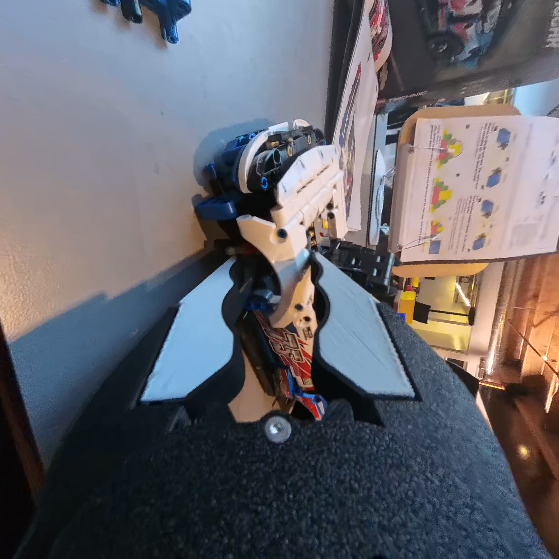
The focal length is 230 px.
From where the picture was taken, the spot at pixel (534,403) is about one hundred ninety-four inches away.
The spot at pixel (35,461) and the spot at pixel (199,558) are three inches apart.
Of the spot at pixel (552,388) and the spot at pixel (55,191), nearest the camera position is the spot at pixel (55,191).
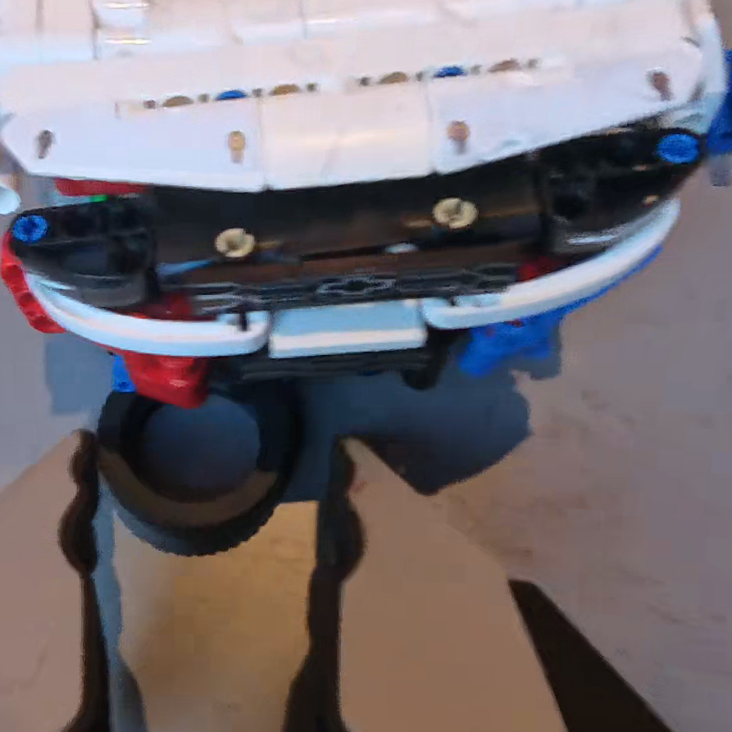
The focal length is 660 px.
From where the picture was taken, the spot at pixel (323,263) is about four inches away.
Of the spot at pixel (165,294) and the spot at pixel (240,470), nearest the camera position is the spot at pixel (165,294).
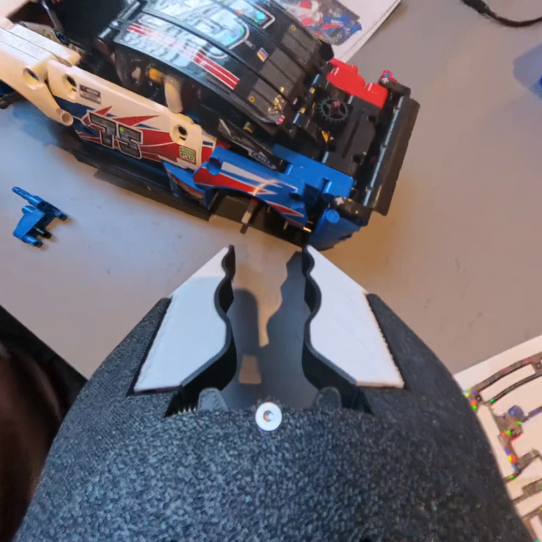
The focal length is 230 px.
From where the picture was taken, the spot at pixel (335,183) is about five inches away.
Of the spot at pixel (458,334) and the spot at pixel (455,33), nearest the camera position is the spot at pixel (458,334).
